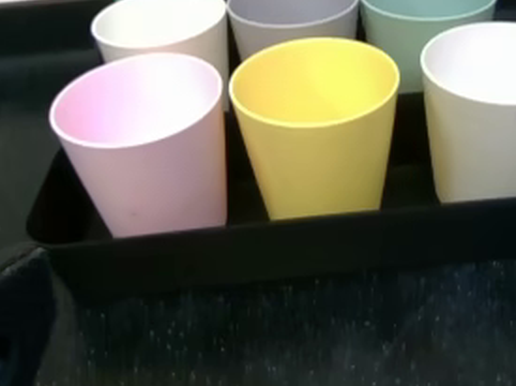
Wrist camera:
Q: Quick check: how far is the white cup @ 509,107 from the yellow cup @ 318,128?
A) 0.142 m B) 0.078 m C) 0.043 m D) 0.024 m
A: B)
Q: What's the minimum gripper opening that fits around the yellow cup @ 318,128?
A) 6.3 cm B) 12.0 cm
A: A)
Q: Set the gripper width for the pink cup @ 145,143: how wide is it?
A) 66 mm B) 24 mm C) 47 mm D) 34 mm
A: A)
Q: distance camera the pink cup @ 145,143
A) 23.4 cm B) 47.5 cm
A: A)
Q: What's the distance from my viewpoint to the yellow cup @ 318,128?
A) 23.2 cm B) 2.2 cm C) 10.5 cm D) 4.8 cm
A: A)
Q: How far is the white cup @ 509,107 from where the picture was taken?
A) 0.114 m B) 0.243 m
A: B)
